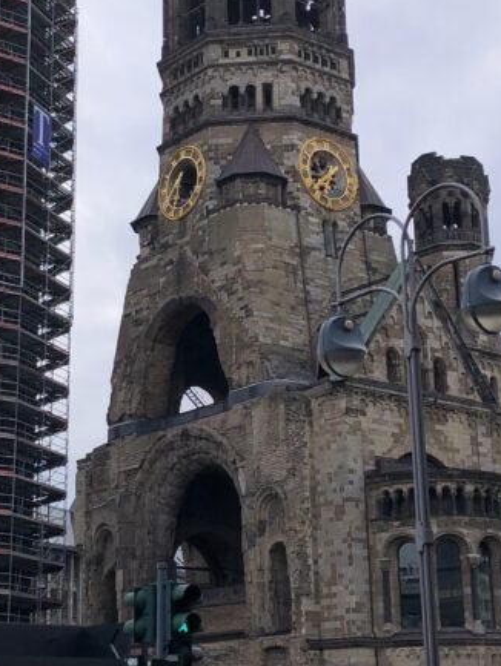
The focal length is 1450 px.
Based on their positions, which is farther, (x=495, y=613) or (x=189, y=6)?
(x=189, y=6)

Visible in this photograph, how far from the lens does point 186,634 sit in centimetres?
1546

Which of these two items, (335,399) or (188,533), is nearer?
(335,399)

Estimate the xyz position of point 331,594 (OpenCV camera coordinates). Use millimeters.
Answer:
(3043, 9938, 55974)

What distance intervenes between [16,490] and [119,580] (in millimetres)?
6861

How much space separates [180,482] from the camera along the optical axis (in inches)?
2535

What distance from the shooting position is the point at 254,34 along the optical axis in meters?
69.2

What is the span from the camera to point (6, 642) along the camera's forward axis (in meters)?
44.1

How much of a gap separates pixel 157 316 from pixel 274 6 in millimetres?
16445

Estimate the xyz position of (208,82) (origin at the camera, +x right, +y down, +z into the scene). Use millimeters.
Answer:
(-2019, -12038, 68983)

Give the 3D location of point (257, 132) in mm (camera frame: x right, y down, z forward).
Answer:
(320, -9295, 66920)

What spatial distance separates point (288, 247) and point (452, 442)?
11.1 m

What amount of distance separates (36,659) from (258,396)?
21.9 meters

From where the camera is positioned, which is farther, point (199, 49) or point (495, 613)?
point (199, 49)

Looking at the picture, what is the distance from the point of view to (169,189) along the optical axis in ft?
227

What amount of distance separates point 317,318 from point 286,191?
254 inches

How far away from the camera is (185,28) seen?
238 ft

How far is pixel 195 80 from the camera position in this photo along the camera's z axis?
69692mm

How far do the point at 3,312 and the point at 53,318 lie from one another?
3.54 meters

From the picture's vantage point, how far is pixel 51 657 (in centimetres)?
4088

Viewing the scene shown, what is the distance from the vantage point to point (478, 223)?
7590 cm
